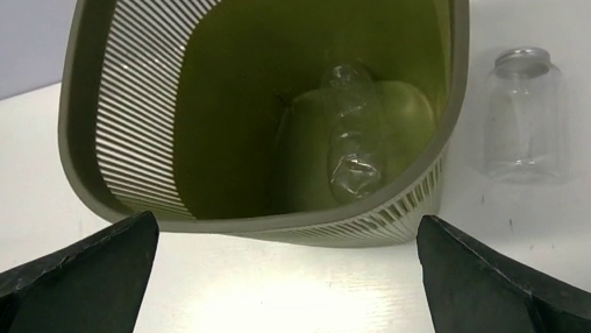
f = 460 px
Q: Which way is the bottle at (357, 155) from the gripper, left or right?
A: right
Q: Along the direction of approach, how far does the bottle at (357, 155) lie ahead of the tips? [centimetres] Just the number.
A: 23.8
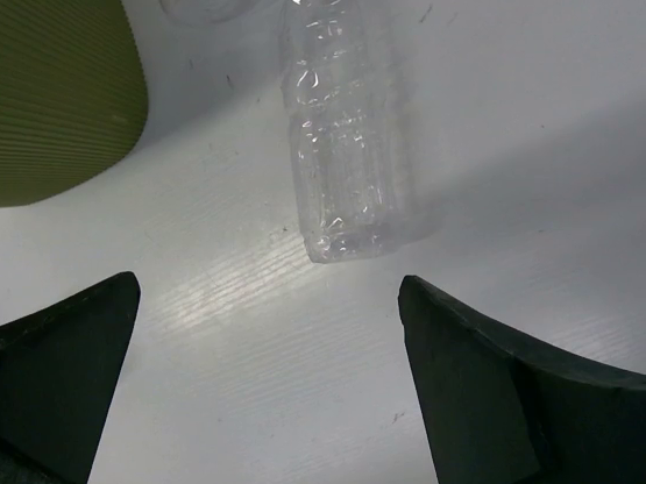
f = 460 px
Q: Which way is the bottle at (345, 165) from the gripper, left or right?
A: right
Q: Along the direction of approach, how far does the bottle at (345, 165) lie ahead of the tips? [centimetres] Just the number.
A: 16.2
